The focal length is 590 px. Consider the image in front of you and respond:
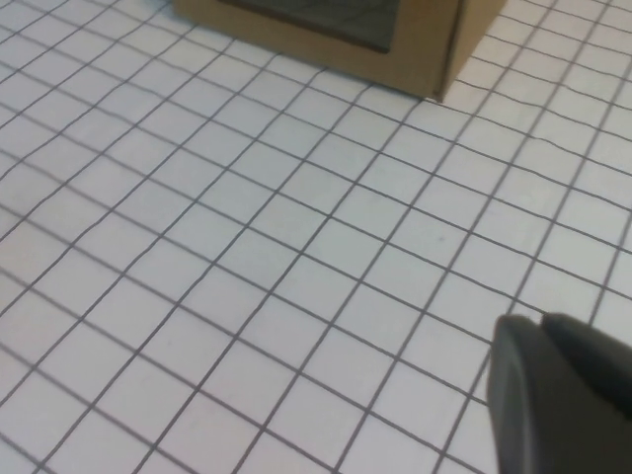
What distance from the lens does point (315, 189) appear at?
0.46m

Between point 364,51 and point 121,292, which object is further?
point 364,51

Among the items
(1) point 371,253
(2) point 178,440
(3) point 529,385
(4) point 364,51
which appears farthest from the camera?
(4) point 364,51

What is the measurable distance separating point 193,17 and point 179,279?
0.29 meters

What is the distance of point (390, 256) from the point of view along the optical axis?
16.41 inches

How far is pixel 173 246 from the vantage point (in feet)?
1.39

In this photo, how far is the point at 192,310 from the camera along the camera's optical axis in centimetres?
39.1

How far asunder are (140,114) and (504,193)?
303 mm

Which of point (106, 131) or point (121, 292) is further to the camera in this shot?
point (106, 131)

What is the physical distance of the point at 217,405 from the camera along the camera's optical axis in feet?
1.16

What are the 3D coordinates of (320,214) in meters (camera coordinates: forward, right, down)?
(0.440, 0.009, -0.021)

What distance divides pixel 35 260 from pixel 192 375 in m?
0.15

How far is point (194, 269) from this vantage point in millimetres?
411

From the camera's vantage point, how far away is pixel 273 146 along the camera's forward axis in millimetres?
482

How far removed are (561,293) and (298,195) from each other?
19.6 centimetres

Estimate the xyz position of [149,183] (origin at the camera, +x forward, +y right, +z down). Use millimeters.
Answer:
(459, -122, -46)

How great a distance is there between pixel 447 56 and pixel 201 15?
0.24 m

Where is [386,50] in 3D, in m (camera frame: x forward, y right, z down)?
(0.494, 0.065, -0.159)

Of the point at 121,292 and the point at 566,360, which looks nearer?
the point at 566,360

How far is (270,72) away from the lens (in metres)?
0.54

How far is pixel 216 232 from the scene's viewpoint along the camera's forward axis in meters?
0.43

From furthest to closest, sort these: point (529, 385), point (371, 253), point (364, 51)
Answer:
1. point (364, 51)
2. point (371, 253)
3. point (529, 385)

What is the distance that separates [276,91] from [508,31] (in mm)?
237
